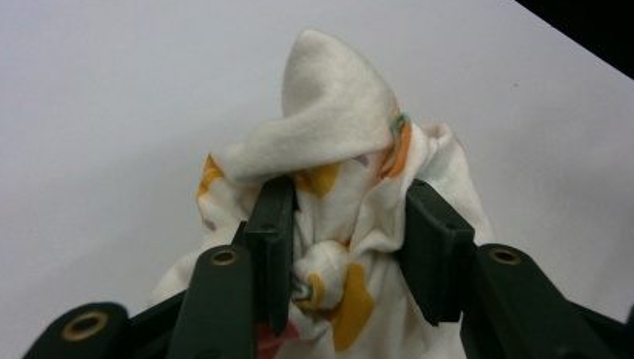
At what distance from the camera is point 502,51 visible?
1.102 ft

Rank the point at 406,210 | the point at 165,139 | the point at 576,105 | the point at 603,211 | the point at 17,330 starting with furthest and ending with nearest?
the point at 576,105
the point at 603,211
the point at 165,139
the point at 17,330
the point at 406,210

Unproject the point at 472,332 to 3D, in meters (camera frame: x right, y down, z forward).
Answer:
(0.032, 0.031, 0.068)

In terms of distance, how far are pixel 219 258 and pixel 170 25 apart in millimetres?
248

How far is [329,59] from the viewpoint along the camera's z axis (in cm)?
9.1

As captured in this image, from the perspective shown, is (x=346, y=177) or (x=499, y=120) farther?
(x=499, y=120)

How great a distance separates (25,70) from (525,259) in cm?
27.6

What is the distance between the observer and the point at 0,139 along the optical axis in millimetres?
179

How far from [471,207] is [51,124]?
0.221 meters

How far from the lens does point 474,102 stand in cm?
28.2

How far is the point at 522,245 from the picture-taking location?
213 mm

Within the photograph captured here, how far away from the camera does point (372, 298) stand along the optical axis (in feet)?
0.282

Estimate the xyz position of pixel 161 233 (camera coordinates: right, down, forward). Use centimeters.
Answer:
(-8.0, 2.8, 17.0)

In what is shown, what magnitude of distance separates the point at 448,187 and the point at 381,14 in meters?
0.283

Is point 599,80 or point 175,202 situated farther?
point 599,80

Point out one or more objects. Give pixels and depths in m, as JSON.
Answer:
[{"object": "bunched white cloth", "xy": [337, 185], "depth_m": 0.091}]

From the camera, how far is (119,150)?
0.624 feet

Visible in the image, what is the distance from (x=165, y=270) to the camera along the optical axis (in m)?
0.161
